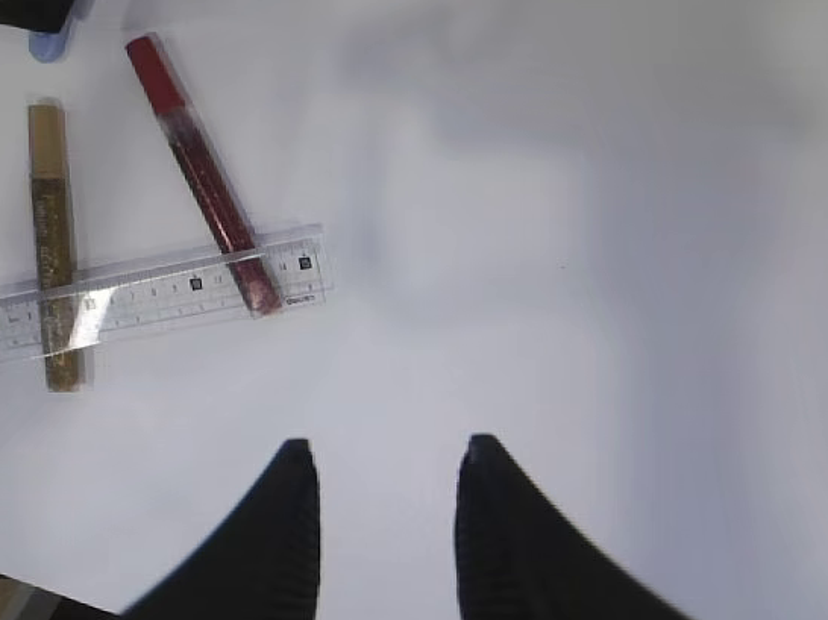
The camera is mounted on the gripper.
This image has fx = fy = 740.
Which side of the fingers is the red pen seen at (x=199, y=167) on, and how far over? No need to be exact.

About 8 centimeters left.

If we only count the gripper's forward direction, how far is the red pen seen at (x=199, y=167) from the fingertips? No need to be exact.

Approx. 22 centimeters.

